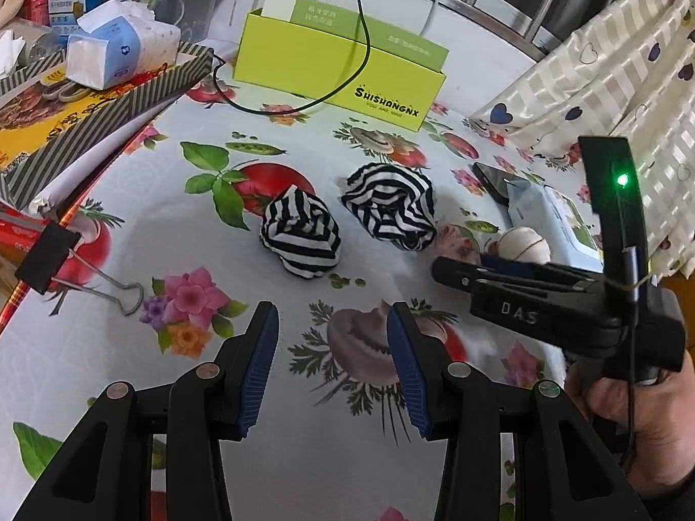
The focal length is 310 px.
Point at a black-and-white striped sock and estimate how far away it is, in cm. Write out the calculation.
Pixel: (299, 228)
Opposite edges: (272, 200), (333, 266)
Apparent size = √((333 − 272)² + (266 − 200)²) = 90 px
Actual size ≈ 5.8 cm
Distance from the camera = focal length × actual size / apparent size = 310 × 5.8 / 90 = 20.0 cm
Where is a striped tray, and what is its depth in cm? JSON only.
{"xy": [84, 132], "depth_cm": 19.3}
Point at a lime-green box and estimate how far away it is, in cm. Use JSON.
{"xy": [285, 56], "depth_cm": 34.4}
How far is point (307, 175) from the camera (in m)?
0.27
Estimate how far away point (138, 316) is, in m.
0.14
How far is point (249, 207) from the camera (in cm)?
22.3
